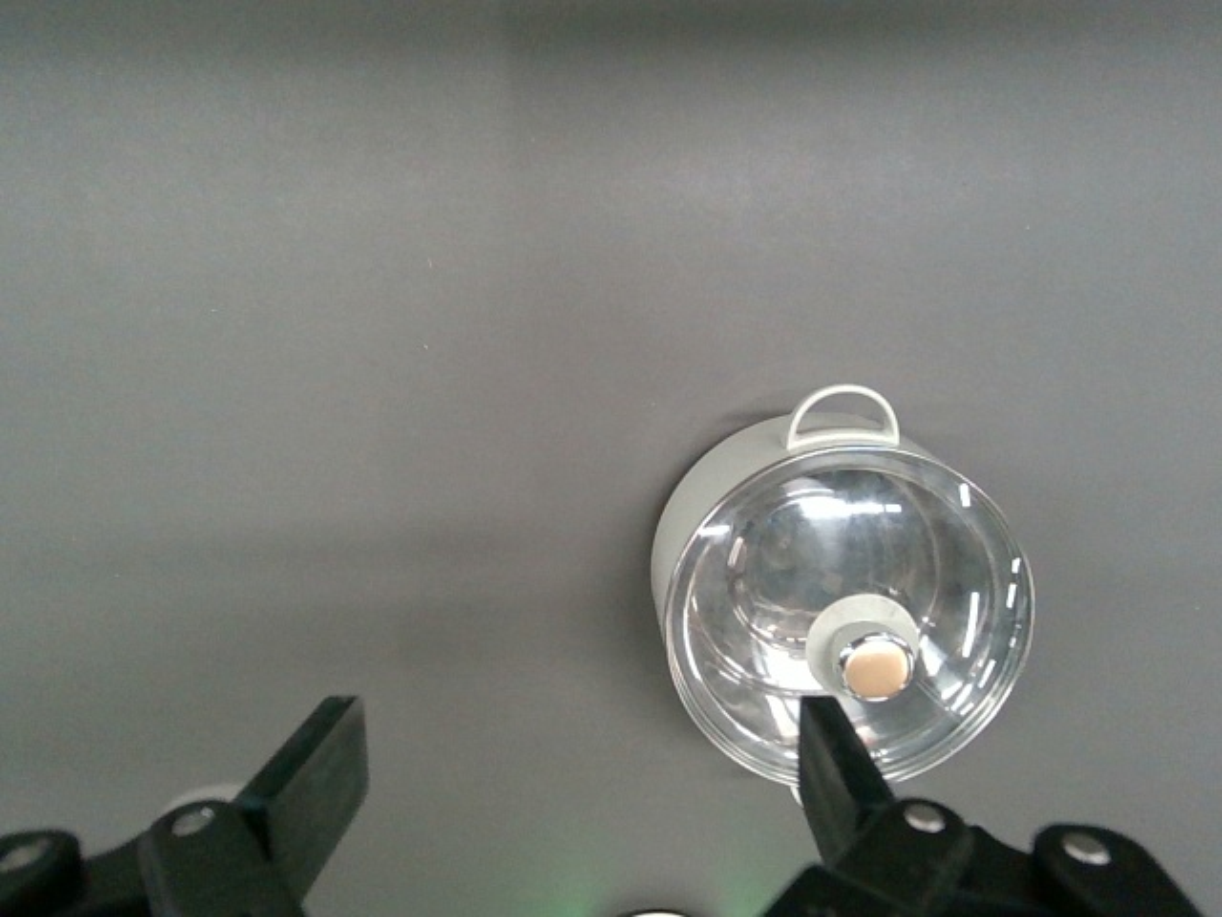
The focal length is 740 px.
If the camera rolled a half turn around its lens axis, which side of the image would the white loop handle be on, left or right? Format: JSON
Answer:
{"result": "left"}
Is a small leftward camera yaw a good way to centre the white loop handle? Format: JSON
Answer:
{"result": "no"}
Which side of centre would the round tan knob appear on in a copy of this photo wrongly mirrored left-to-right once, left or right? Format: JSON
Answer:
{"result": "left"}
